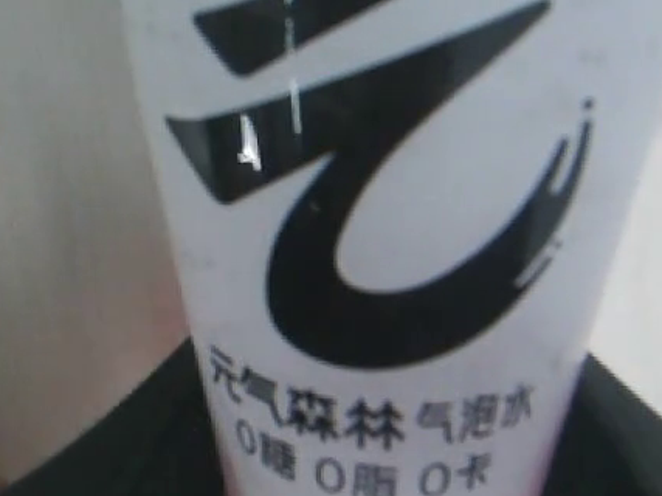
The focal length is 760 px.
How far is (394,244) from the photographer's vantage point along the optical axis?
3.03 inches

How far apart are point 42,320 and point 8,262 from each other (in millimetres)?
13

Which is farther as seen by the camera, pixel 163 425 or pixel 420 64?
pixel 163 425

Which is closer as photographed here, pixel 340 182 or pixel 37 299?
pixel 340 182

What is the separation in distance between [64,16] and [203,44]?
0.068m

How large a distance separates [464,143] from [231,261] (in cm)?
2.7

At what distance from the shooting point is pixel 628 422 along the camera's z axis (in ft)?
0.295

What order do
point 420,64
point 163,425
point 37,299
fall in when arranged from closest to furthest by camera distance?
point 420,64
point 163,425
point 37,299

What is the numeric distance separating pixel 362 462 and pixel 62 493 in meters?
0.031

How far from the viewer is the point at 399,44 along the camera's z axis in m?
0.069

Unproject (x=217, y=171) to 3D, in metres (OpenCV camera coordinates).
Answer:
(-0.011, -0.008, 0.077)

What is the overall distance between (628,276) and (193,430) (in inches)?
4.18

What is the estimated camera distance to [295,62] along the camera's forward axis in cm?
7.0

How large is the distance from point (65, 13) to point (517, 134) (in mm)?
88

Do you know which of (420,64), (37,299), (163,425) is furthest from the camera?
(37,299)

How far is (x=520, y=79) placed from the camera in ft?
0.233

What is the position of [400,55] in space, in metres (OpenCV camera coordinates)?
(0.006, -0.018, 0.069)

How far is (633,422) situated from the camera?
0.090 metres

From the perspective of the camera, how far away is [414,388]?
0.084 m

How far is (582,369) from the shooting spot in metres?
0.103

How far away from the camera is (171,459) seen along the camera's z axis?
0.092 meters

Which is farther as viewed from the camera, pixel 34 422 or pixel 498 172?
pixel 34 422

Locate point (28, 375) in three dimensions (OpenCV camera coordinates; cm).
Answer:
(-5.9, 2.4, 15.7)
